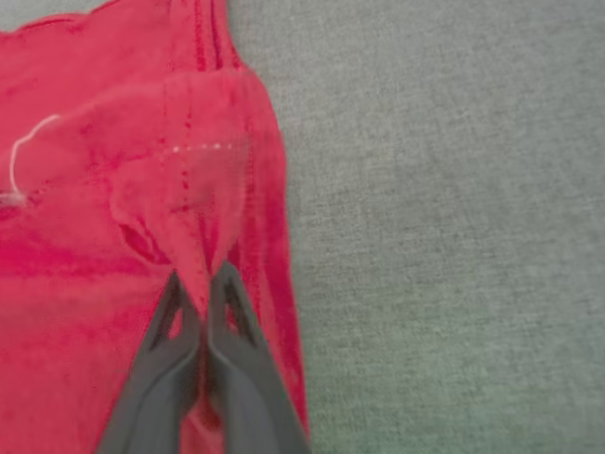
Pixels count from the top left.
Which one is farther, camera-wise: the surface at column 101, row 338 or the surface at column 283, row 169? -> surface at column 283, row 169
Could you estimate how far the surface at column 238, row 362 is from the camera (centimetres)? Round it. Just the number. -> 8
How far is it from the surface at column 541, row 36 over to the surface at column 238, row 362 (centimetres)? Round it. Just the number. -> 18
Camera distance of the surface at column 590, row 199 (centimetres)? Round it. Just the number. -> 16
Of the surface at column 434, row 224 and the surface at column 541, row 36, which sits deeper in the scene? -> surface at column 541, row 36
The surface at column 512, row 273 closer than 20cm to the lens? Return a boolean. -> True
Based on this photo, what's the distance between the surface at column 101, row 338 and the surface at column 283, row 169 (centimetres)? Round it. Just the number. -> 9
